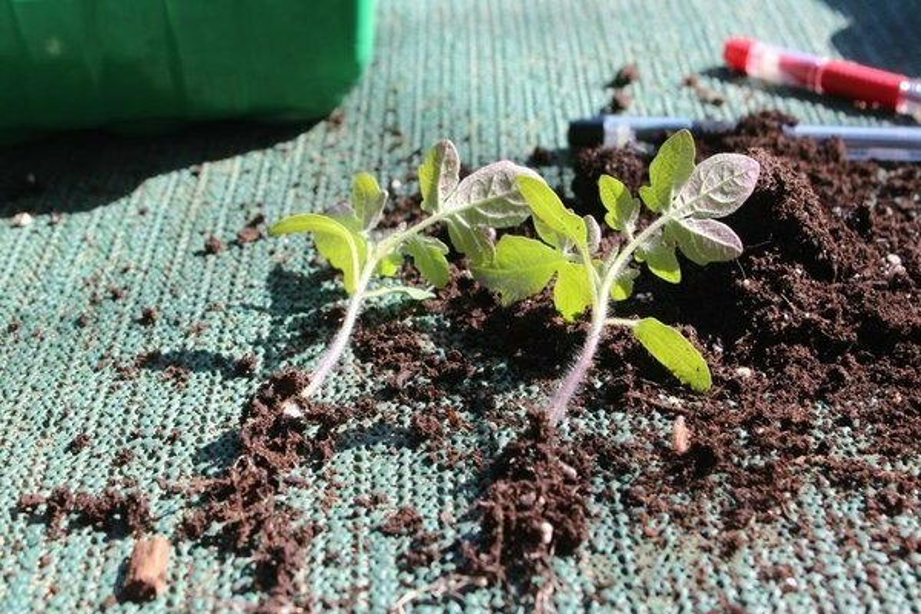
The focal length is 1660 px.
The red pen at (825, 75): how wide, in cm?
about 1 cm
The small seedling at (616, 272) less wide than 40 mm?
no
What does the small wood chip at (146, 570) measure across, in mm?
about 8 mm
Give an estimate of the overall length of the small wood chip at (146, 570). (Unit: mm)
about 14 mm
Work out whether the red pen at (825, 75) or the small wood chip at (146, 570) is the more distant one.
the red pen
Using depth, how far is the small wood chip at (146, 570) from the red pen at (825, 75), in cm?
about 27 cm
